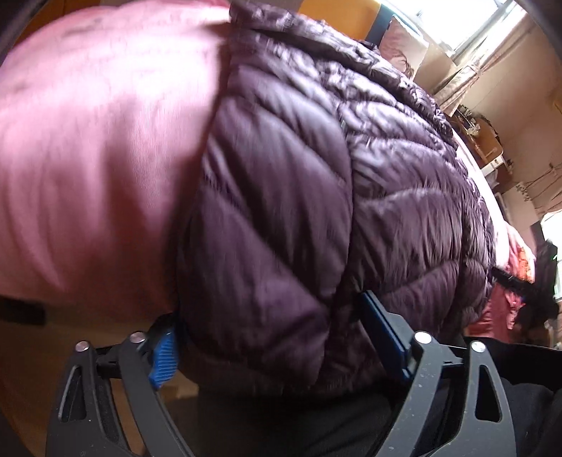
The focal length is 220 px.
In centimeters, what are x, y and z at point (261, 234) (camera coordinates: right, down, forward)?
(-0.8, 0.3, 9.0)

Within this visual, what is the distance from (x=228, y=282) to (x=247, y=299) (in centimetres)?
1.0

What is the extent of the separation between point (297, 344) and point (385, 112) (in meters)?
0.19

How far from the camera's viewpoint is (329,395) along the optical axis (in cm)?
10.4

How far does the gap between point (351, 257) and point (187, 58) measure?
191 mm

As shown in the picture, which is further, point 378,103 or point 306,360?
point 378,103

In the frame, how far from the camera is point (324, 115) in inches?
4.47

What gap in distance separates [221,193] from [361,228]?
6.9 cm

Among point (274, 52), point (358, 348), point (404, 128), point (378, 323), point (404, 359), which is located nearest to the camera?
point (404, 359)

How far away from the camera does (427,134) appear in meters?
0.18

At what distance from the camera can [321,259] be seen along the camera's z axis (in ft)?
0.31

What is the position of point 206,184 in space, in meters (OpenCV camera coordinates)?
(-0.031, -0.019, 0.087)

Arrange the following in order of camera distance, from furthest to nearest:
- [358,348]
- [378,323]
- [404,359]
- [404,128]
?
[404,128] → [358,348] → [378,323] → [404,359]

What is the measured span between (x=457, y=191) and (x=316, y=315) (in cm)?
17.5

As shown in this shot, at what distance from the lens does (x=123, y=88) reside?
8.9cm

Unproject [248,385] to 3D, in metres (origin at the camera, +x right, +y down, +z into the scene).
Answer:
(-0.017, 0.081, 0.091)

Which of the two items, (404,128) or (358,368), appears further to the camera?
(404,128)

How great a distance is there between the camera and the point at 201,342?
3.33 inches

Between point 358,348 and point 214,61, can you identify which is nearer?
point 358,348

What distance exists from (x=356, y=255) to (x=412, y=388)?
2.74 inches

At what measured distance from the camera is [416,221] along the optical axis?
0.12 meters

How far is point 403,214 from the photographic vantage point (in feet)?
0.37

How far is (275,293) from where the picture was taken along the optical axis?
87 millimetres
